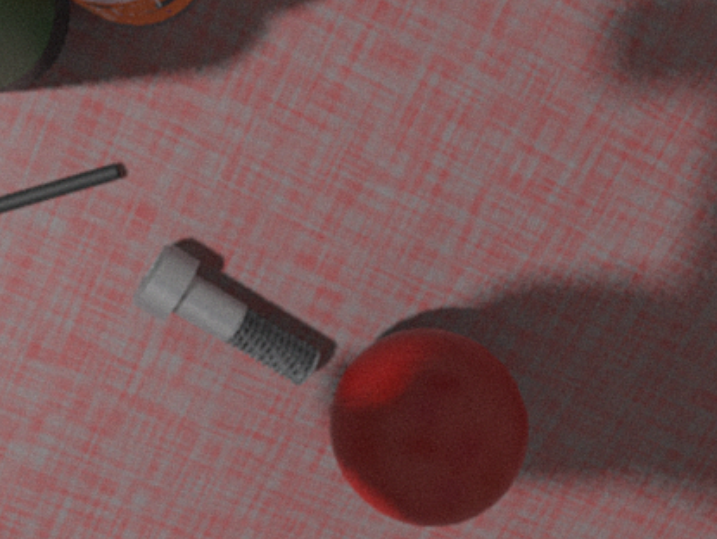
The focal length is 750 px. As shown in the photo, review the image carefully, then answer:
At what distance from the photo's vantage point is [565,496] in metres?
0.32

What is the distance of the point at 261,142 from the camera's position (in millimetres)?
261

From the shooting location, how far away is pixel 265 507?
29.3cm

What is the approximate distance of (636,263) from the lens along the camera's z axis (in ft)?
0.98

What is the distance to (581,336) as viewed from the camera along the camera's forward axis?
0.30 m

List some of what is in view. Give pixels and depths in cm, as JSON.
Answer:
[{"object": "ball", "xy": [429, 427], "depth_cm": 22.7}]

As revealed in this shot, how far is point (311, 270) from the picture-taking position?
0.901ft
